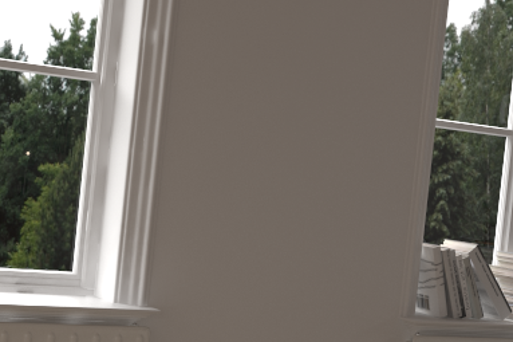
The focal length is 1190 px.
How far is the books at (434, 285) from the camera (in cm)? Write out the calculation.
Edges: (432, 244), (432, 317)
Real size ≈ 24.6 cm
Size in pixels = 317 − 244 = 73 px
Depth = focal length × real size ÷ size in pixels = 1190 × 24.6 ÷ 73 = 401.0 cm
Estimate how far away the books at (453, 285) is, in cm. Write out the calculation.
Edges: (447, 247), (457, 318)
Real size ≈ 24.3 cm
Size in pixels = √((457 − 447)² + (318 − 247)²) = 72 px
Depth = focal length × real size ÷ size in pixels = 1190 × 24.3 ÷ 72 = 401.6 cm
